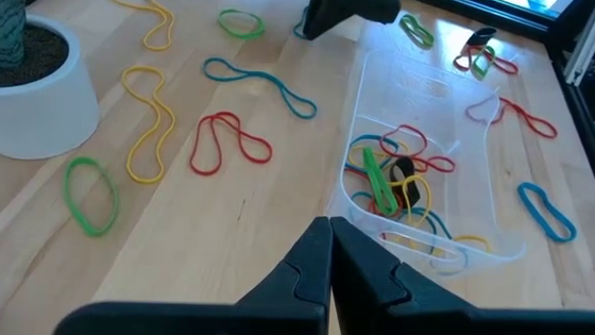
[request] Which of these is closer to the viewer: the point at <197, 33> or the point at <188, 191>?
[reply] point at <188, 191>
[request] Pick the farther one: the point at <72, 205> or the point at <148, 93>.
[reply] point at <148, 93>
[request] Tell me if the point at <81, 76> is farther away than the point at <473, 189>.
[reply] no
